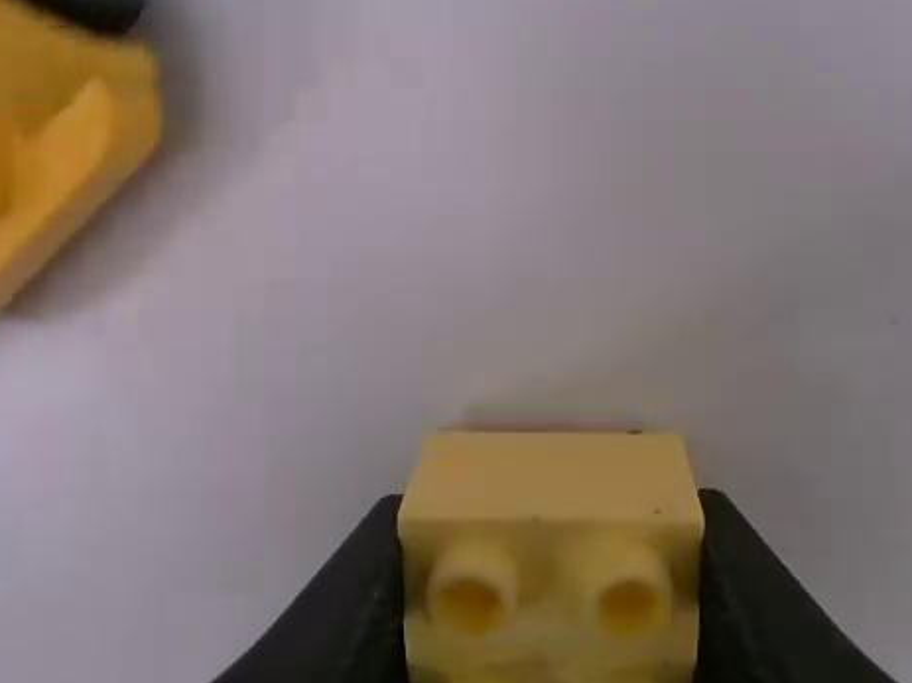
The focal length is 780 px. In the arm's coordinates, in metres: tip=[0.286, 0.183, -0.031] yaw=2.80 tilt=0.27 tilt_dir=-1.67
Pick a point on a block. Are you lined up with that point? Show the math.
Block: at (552, 471)
Going straight down, the gripper lands at: (555, 538)
Offset right in the picture ~ 0.001 m
Offset up in the picture ~ 0.013 m
Picture right, in the arm's axes = (cos(yaw), sin(yaw)) = (cos(2.80), sin(2.80)) = (-0.942, 0.335)
Picture up, in the arm's axes = (-sin(yaw), cos(yaw)) = (-0.335, -0.942)
Move = offset right * picture right + offset up * picture up = 0.001 * (-0.942, 0.335) + 0.013 * (-0.335, -0.942) = (-0.005, -0.012) m
New position = tip + move = (0.286, 0.183) + (-0.005, -0.012) = (0.281, 0.171) m
Length of the move = sqrt((-0.005)**2 + (-0.012)**2) = 0.013 m
Lined up (within 0.02 m)? 0.013 < 0.02, so yes
